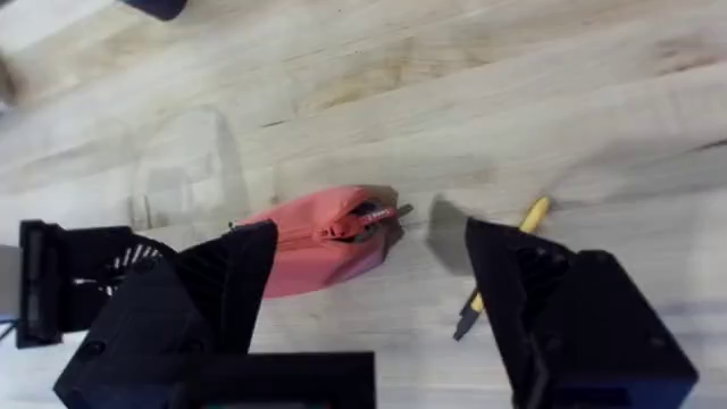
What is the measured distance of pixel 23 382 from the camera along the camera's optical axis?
25.99 inches

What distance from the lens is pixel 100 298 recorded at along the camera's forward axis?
1.156ft

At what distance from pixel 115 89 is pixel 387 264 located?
1.503 feet

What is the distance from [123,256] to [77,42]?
16.47 inches

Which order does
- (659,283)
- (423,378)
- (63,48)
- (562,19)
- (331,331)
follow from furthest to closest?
1. (63,48)
2. (331,331)
3. (423,378)
4. (562,19)
5. (659,283)

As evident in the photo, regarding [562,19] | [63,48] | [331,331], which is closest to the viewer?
[562,19]

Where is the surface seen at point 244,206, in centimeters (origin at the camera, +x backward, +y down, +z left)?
(-47.5, 0.8, 14.1)

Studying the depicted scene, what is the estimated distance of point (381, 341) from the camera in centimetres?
40.5

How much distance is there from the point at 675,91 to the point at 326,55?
0.308 metres

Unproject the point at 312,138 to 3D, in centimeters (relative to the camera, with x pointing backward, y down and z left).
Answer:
(-43.9, -6.5, 5.9)

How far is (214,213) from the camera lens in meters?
0.495

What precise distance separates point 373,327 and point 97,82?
51.9cm

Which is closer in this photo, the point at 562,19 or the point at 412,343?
the point at 562,19

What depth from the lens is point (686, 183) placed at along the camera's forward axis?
1.001ft

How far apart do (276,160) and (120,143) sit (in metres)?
0.262

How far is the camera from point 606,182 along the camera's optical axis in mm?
327

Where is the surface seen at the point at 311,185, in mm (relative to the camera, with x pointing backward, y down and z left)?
(-439, -14, 60)

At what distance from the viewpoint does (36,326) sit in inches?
12.75

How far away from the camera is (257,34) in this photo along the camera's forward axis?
0.471 meters

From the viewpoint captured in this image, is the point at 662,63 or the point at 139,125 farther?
the point at 139,125

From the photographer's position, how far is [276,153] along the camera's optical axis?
458 mm

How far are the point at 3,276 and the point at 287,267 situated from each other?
21.5 centimetres
